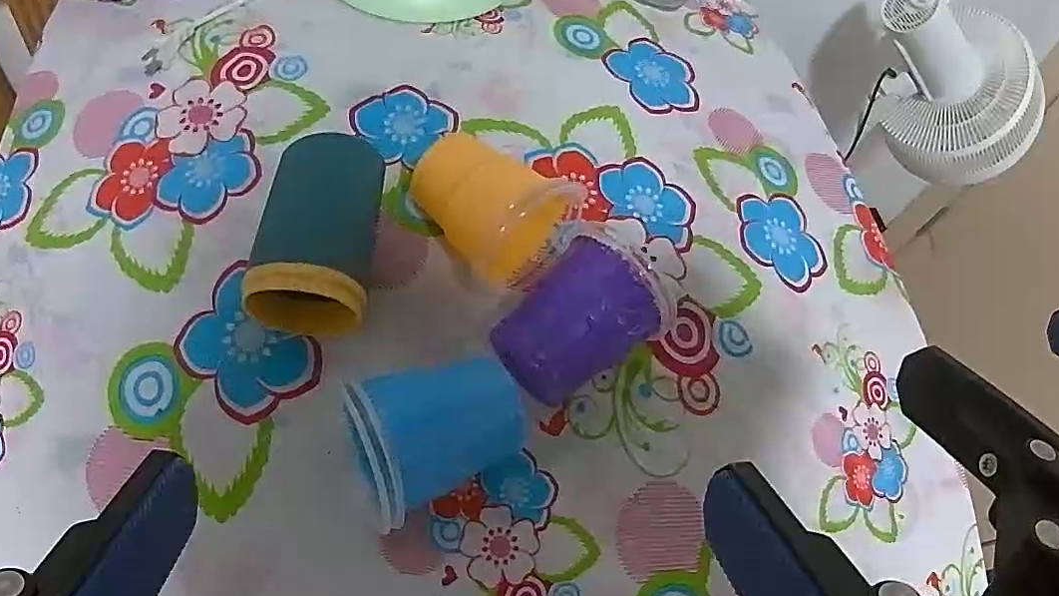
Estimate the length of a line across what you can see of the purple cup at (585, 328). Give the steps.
True span ≈ 6.1 cm
Opposite edges: (534, 281), (620, 360)
Span in the image = √((620 − 534)² + (360 − 281)²) = 117 px
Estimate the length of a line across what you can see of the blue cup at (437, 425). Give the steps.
True span ≈ 5.7 cm
Opposite edges: (422, 368), (454, 489)
Span in the image = √((454 − 422)² + (489 − 368)²) = 125 px
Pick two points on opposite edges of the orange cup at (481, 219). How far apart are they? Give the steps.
True span ≈ 6.2 cm
Opposite edges: (462, 259), (512, 158)
Span in the image = √((512 − 462)² + (259 − 158)²) = 113 px
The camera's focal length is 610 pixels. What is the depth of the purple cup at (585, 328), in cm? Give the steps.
Depth = focal length × true span ÷ span in the image = 610 × 6.1 ÷ 117 = 31.8 cm
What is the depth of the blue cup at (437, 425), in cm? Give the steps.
Depth = focal length × true span ÷ span in the image = 610 × 5.7 ÷ 125 = 27.8 cm
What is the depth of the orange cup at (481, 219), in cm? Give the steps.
Depth = focal length × true span ÷ span in the image = 610 × 6.2 ÷ 113 = 33.5 cm
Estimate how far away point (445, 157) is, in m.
0.342
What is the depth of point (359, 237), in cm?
32.0
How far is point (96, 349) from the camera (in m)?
0.318
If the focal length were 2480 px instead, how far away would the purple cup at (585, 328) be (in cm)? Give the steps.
Depth = focal length × true span ÷ span in the image = 2480 × 6.1 ÷ 117 = 129.3 cm
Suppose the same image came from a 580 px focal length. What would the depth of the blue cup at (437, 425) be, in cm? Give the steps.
Depth = focal length × true span ÷ span in the image = 580 × 5.7 ÷ 125 = 26.4 cm
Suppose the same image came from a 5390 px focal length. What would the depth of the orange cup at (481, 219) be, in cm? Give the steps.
Depth = focal length × true span ÷ span in the image = 5390 × 6.2 ÷ 113 = 295.7 cm
